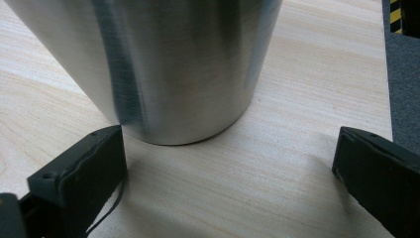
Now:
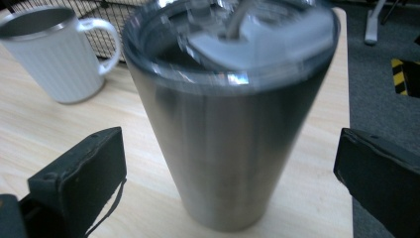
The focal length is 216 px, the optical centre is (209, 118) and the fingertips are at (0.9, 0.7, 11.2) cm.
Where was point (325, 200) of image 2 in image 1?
[345, 93]
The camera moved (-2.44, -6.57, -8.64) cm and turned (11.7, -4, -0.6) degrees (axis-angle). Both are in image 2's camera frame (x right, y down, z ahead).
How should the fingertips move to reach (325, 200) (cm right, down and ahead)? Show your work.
In image 1: (345, 93)
Lens distortion: small
Corrected for the turn = (345, 93) rotated by (-11.7, 4, 0.6) degrees = (367, 139)
Parallax in y = 139 - 200 = -61 px
Pixels from centre = 139 - 118 = 21 px
Depth = (focal length * move down - pixels from centre * move ahead) / parallax = (216 * (-6.57) - 21 * (-8.64)) / (-61) = (-1419.12 - (-181.44)) / (-61) = -1237.68 / (-61) = 20.3 cm
Right of the camera = (x - centre x) * depth / focal length = (325 - 209) * 20.3 / 216 = 10.9 cm
Down from the camera = (y - centre y) * depth / focal length = (200 - 118) * 20.3 / 216 = 7.7 cm
From the fingertips = (right, down, depth) - fingertips = (10.9, 7.7, 20.3) - (0.9, 0.7, 11.2) = (10.0, 7.0, 9.1) cm
Between the fingers? no
